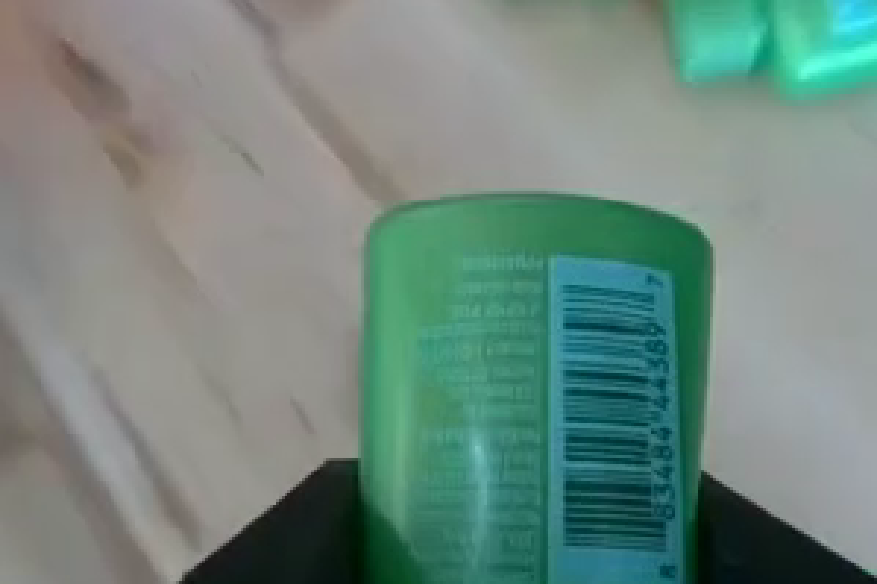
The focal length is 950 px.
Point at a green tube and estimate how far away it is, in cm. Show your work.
Pixel: (532, 453)
Endpoints: (365, 537), (696, 537)
Apparent size = 696 − 365 = 331 px
Real size ≈ 3.0 cm
Distance = focal length × real size ÷ apparent size = 950 × 3.0 ÷ 331 = 8.6 cm
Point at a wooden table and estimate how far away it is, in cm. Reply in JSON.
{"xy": [215, 265], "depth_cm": 22.7}
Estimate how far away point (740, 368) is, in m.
0.19
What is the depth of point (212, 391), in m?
0.22
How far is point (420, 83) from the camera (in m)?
0.23
